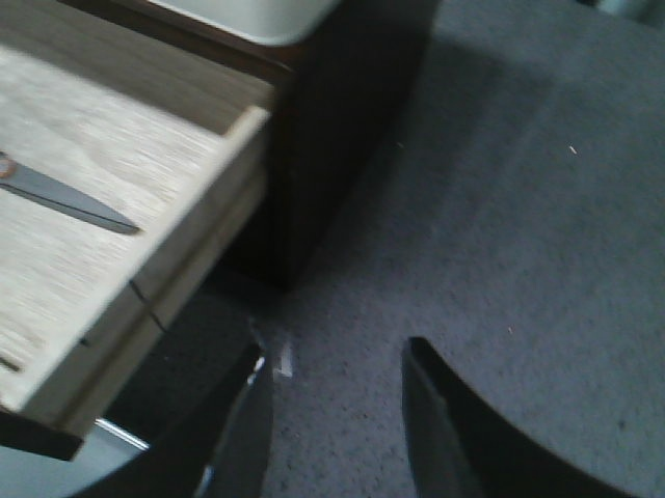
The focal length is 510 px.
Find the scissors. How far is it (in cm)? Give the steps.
Pixel: (19, 178)
Endpoints: (59, 211), (71, 187)
Apparent size = √((71 - 59)² + (211 - 187)²) = 27 px
True size ≈ 1.4 cm
Depth = focal length · true size / apparent size = 510 · 1.4 / 27 = 26.4 cm
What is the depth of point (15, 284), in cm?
22.9
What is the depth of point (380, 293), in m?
0.379
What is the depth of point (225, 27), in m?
0.217
